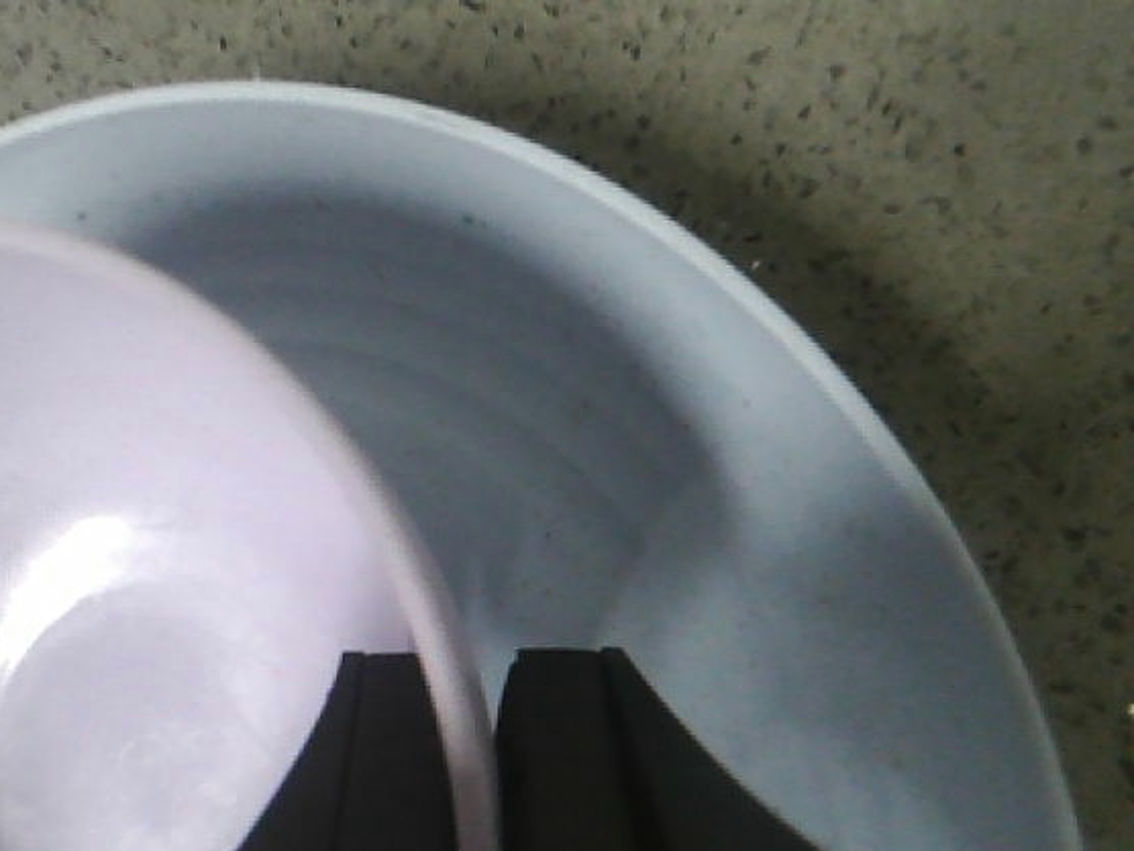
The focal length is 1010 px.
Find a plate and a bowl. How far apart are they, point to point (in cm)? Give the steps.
Plate: at (629, 458), depth ≈ 14.8 cm
Bowl: at (117, 549), depth ≈ 15.2 cm
Offset in the image plane ≈ 7.7 cm
Depth offset = 15.2 - 14.8 = 0.4 cm
Total distance = √(offset in the image plane² + depth offset²) = √(7.7² + 0.4²) = 7.7 cm
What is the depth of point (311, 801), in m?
0.08
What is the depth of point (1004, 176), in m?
0.15
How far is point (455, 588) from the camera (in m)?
0.16
